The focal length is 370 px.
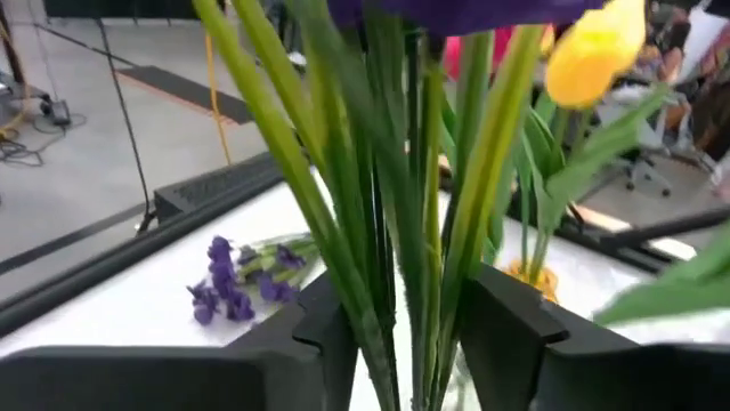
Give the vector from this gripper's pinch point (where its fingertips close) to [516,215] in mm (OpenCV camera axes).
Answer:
(246, -9, 531)

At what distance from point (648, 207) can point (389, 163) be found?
12.406 feet

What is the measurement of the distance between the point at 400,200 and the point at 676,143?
161.65 inches

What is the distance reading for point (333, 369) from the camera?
0.225 ft

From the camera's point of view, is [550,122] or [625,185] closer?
[550,122]

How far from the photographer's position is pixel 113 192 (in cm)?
197.9

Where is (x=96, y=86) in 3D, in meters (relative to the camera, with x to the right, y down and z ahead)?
(-2.303, -1.043, 3.094)

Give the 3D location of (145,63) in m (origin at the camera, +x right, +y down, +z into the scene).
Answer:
(-2.293, -1.502, 3.764)

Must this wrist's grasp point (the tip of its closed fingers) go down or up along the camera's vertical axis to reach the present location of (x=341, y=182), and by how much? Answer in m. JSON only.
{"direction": "up", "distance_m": 0.025}

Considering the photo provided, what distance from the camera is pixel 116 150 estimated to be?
2.346 metres

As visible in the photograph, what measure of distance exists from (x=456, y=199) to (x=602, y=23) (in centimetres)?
16.2

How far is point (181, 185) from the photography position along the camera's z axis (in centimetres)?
103.9

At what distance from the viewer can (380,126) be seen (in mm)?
70

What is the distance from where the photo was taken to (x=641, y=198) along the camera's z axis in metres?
3.187

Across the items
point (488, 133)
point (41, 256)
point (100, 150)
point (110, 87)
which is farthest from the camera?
point (110, 87)

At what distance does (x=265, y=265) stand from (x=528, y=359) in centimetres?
35.7

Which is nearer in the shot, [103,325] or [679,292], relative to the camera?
[679,292]

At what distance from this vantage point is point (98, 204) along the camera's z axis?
1865 mm

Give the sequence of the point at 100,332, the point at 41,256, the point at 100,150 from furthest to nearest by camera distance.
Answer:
the point at 100,150 → the point at 41,256 → the point at 100,332

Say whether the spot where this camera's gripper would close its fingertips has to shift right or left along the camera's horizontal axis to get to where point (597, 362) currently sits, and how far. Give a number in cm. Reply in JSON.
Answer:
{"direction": "right", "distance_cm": 1.9}

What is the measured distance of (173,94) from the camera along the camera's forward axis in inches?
127.74

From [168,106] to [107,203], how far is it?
1441mm

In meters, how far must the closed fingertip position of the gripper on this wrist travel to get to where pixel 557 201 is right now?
0.189

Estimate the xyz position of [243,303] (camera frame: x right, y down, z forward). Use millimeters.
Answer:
(-117, 88, 346)

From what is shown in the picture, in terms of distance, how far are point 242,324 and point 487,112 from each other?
34.5cm

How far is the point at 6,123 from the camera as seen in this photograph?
2353 millimetres

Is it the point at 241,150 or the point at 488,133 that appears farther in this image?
the point at 241,150
